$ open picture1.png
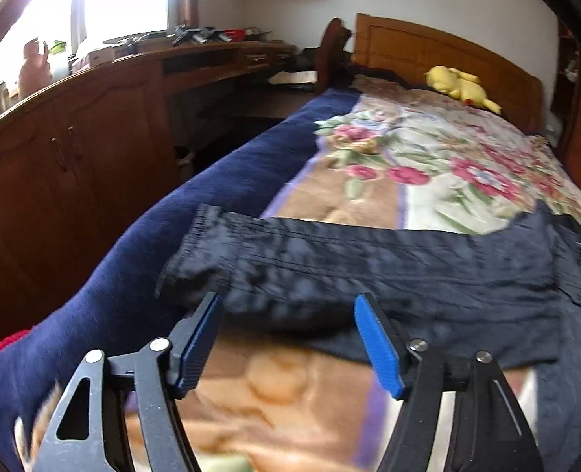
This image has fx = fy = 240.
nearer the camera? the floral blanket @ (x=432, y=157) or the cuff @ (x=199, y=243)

cuff

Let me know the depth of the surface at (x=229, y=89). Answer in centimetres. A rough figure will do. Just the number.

102

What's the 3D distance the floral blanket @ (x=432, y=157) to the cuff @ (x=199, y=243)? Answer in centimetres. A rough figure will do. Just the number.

47

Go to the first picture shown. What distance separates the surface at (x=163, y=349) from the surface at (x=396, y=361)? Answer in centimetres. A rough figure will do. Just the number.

7

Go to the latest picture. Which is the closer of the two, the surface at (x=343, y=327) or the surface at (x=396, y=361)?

surface at (x=396, y=361)

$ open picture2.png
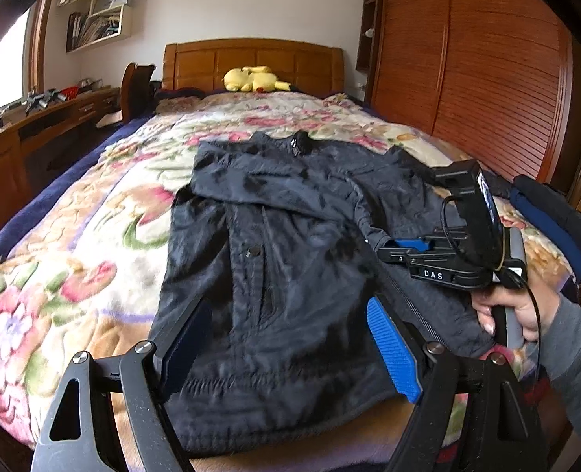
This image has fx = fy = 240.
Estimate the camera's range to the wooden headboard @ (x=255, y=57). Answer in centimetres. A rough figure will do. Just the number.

146

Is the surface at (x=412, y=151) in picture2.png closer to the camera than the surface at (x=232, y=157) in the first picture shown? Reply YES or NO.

NO

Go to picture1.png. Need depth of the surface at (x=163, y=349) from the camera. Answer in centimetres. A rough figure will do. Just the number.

7

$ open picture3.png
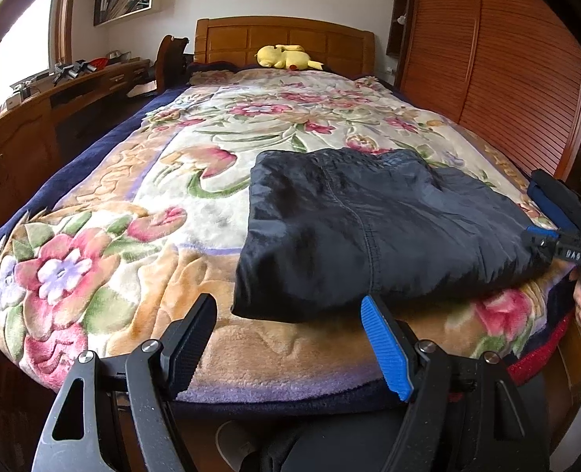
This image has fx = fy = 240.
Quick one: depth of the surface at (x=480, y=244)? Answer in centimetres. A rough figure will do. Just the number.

19

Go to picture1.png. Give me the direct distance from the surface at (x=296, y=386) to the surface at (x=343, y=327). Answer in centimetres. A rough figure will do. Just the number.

5

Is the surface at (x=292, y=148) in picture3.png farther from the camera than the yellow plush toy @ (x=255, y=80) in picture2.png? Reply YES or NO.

NO

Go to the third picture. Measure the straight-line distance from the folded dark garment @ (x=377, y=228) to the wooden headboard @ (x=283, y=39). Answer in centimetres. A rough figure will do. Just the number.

191

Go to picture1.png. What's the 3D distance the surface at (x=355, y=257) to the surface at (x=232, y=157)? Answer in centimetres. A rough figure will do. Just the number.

24

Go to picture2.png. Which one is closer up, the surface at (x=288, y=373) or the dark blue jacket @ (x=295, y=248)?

surface at (x=288, y=373)

